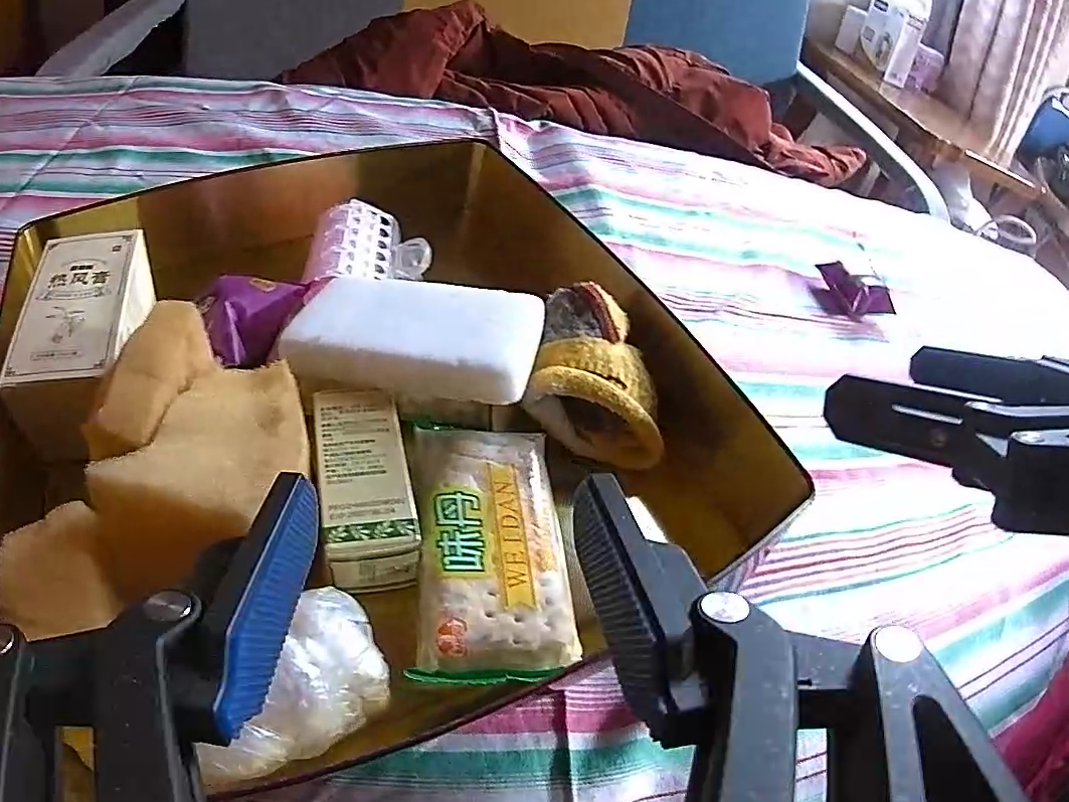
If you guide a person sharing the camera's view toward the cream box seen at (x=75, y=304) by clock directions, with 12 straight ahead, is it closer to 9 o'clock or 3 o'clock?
9 o'clock
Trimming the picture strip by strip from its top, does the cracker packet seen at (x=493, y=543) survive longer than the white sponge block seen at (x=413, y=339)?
yes
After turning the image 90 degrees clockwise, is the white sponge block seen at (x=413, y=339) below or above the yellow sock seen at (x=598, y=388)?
above
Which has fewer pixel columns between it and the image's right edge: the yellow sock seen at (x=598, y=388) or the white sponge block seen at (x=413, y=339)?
the yellow sock
